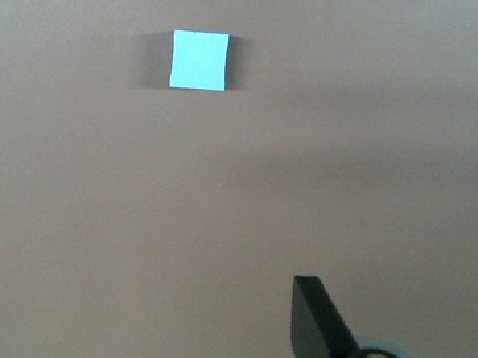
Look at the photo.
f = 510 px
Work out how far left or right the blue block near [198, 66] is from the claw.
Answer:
3.6 centimeters right to line up with the blue block near [198, 66].
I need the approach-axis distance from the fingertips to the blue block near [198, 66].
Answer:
Around 39.6 centimeters to go.
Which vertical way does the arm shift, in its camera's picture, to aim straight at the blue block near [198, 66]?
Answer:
It's up.
